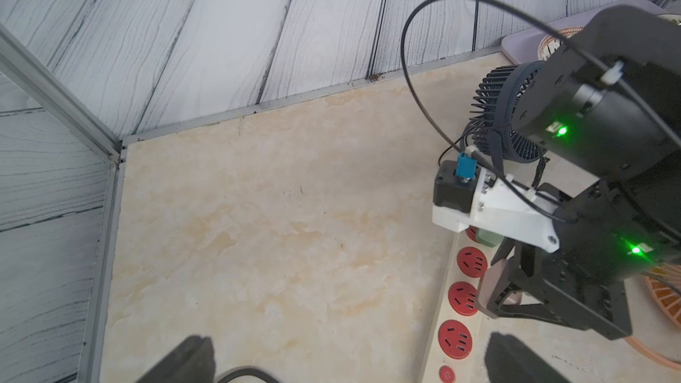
State whether the dark desk fan located at (497, 116) appears left or right of the gripper.
=> right
State whether the dusty-pink plug block located at (488, 295) appears left or right of the gripper.
=> right
Along the direction of approach, how far does the dusty-pink plug block located at (488, 295) lie ahead of the tips (centimetres)?
=> roughly 13.1 cm
